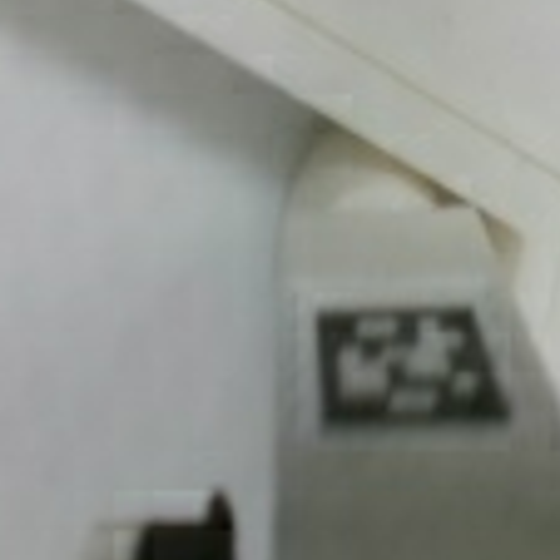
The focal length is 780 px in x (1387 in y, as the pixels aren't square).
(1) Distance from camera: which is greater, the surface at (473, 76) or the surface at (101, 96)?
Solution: surface at (101, 96)
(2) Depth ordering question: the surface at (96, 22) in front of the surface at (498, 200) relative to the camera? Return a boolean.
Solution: false
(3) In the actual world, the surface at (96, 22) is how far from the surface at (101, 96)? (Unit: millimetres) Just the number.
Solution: 8
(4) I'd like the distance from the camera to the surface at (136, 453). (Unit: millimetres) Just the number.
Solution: 160
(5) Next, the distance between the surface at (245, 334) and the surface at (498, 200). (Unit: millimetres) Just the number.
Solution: 54
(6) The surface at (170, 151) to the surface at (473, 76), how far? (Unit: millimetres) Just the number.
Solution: 59
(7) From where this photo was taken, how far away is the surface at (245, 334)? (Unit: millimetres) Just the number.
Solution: 155
